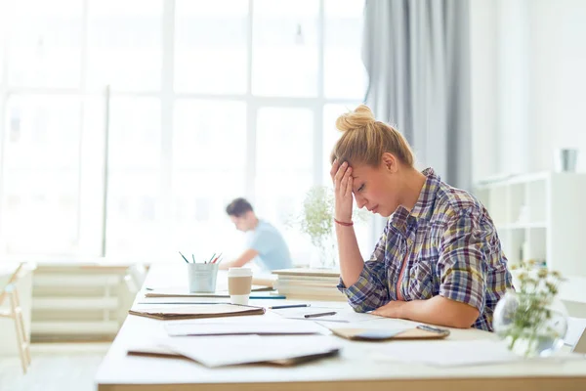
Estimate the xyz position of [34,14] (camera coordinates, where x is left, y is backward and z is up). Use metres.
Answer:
(2.07, -5.59, 1.45)

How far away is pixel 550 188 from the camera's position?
13.1 feet

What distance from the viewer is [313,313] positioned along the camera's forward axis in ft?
5.57

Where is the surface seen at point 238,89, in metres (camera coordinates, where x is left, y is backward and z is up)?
(0.44, -5.70, 0.87)

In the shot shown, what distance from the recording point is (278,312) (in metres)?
1.73

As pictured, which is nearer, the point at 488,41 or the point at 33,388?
the point at 33,388

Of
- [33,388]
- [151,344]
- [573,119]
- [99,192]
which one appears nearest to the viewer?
[151,344]

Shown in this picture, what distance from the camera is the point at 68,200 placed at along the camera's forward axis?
5.52m

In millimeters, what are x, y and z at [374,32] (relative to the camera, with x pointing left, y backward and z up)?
(-651, -5566, 1298)

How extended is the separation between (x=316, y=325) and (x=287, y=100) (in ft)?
14.4

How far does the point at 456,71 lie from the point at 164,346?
484 cm

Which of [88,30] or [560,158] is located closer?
[560,158]

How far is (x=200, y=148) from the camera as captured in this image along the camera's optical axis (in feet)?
18.5

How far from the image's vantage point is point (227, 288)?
7.91ft

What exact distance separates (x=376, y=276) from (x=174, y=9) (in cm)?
424

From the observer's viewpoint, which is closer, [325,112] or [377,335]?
[377,335]

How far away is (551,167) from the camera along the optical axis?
4.82 meters

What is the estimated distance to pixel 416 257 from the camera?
1.78 metres

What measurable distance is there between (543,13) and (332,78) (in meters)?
1.72

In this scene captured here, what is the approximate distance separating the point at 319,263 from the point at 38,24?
3525 mm

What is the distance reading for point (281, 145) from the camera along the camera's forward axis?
18.8ft

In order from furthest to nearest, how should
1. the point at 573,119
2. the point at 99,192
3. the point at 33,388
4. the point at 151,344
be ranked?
the point at 99,192 > the point at 573,119 > the point at 33,388 > the point at 151,344

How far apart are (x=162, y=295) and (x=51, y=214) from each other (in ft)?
12.2
